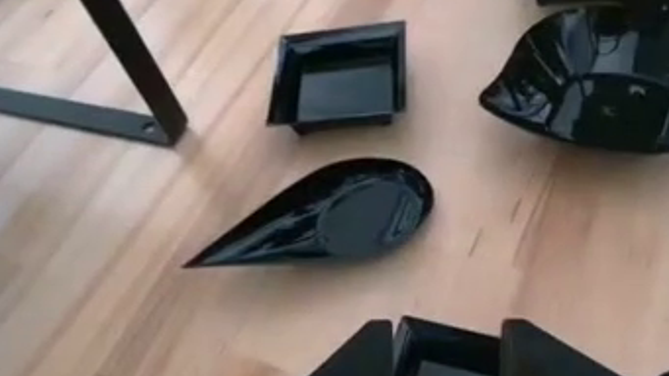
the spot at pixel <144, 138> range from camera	317 millimetres
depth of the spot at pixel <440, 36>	321 millimetres
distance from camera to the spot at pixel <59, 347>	252 millimetres
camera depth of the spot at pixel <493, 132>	273 millimetres
